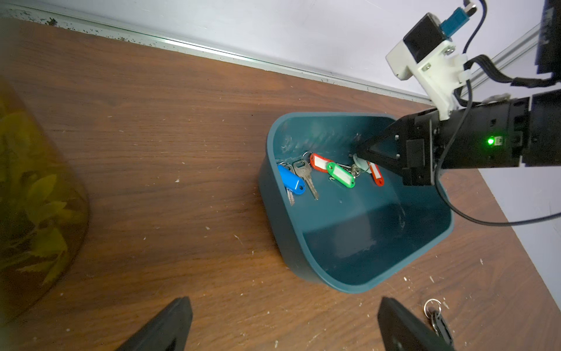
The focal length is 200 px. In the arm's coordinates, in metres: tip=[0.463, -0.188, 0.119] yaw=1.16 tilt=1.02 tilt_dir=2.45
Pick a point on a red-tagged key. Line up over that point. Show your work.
Red-tagged key: pixel (318, 162)
Where the gripper would land: (234, 301)
Offset right in the image ≈ 0.098 m
Offset up in the image ≈ 0.159 m
Image right, in the arm's axes = (cos(yaw), sin(yaw)) = (cos(1.16), sin(1.16)) = (0.399, 0.917)
Image up, in the arm's axes = (-sin(yaw), cos(yaw)) = (-0.917, 0.399)
Move = offset right · image right + offset up · image up = 0.098 · (0.399, 0.917) + 0.159 · (-0.917, 0.399) = (-0.107, 0.153) m
Target = tip + move = (0.463, -0.188) + (-0.107, 0.153) = (0.356, -0.035) m
Distance to move = √((-0.107)² + 0.153²) = 0.187 m
Lined up already (within 0.02 m)? 0.187 ≥ 0.02, so no
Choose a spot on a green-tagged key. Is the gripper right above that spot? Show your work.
Green-tagged key: pixel (336, 171)
Where the gripper would land: (234, 301)
Offset right in the image ≈ 0.123 m
Offset up in the image ≈ 0.151 m
Image right, in the arm's axes = (cos(yaw), sin(yaw)) = (cos(1.16), sin(1.16)) = (0.399, 0.917)
Image up, in the arm's axes = (-sin(yaw), cos(yaw)) = (-0.917, 0.399)
Move = offset right · image right + offset up · image up = 0.123 · (0.399, 0.917) + 0.151 · (-0.917, 0.399) = (-0.089, 0.173) m
Target = tip + move = (0.463, -0.188) + (-0.089, 0.173) = (0.374, -0.015) m
Distance to move = √((-0.089)² + 0.173²) = 0.195 m
Lined up (within 0.02 m)? 0.195 ≥ 0.02, so no
